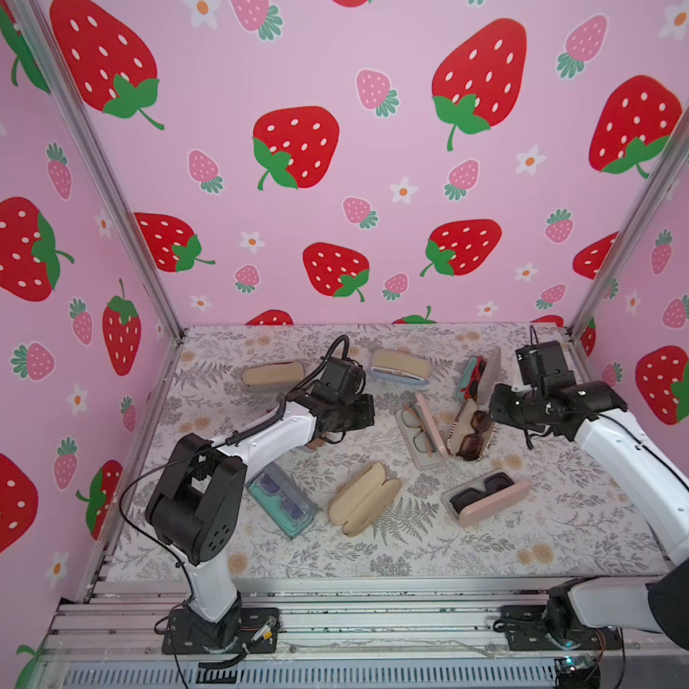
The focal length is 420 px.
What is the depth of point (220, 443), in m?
0.52
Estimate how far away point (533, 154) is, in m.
0.89
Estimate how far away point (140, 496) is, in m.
0.92
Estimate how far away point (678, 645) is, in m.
0.44
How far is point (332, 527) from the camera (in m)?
0.87
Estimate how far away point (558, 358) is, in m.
0.62
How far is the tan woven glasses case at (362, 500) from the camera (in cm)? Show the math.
Endpoints: (338, 524), (386, 477)
True size: about 14.4 cm
Size in the image = sqrt((386 - 338)^2 + (524 - 477)^2) = 67 px
Distance = focal length * true size / size in the image = 420 * 14.4 / 67 = 90.3 cm
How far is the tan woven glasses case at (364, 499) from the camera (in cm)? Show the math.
Endpoints: (347, 483), (380, 515)
True size: about 9.4 cm
Size in the image = sqrt((380 - 347)^2 + (515 - 483)^2) = 46 px
Distance = focal length * true size / size in the image = 420 * 9.4 / 46 = 85.8 cm
